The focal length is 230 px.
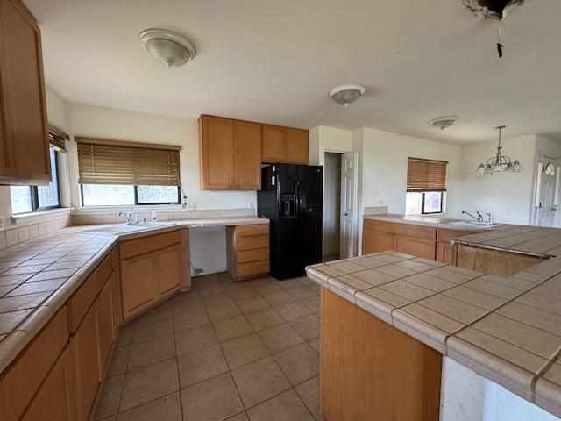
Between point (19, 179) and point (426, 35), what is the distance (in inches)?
102

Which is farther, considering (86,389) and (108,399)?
(108,399)

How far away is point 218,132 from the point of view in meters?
3.15

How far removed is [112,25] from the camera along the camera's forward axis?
1.47m

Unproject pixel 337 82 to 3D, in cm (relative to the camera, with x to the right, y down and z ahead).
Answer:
(54, -123, 219)

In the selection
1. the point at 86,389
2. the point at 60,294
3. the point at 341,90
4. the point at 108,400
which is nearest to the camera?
the point at 60,294

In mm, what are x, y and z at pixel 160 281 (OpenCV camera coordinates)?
(-1280, 755, 2449)

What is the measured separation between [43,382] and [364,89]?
2881 mm

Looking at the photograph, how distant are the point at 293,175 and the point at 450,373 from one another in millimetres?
2756

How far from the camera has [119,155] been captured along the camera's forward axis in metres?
2.87

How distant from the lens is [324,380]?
3.76ft

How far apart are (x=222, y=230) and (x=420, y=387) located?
3.10 m

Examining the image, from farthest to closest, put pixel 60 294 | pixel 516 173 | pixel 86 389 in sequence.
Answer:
1. pixel 516 173
2. pixel 86 389
3. pixel 60 294

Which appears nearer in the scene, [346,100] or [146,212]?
[346,100]

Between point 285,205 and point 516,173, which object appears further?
point 516,173

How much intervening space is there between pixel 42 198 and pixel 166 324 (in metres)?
1.74

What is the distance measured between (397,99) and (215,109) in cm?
216

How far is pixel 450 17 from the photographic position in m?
1.40

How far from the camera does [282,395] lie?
1.43 meters

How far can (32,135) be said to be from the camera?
1.34 metres

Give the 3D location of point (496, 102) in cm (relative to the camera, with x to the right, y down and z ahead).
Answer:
(254, -127, 269)

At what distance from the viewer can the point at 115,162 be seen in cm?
285

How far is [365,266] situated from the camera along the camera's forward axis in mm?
1118
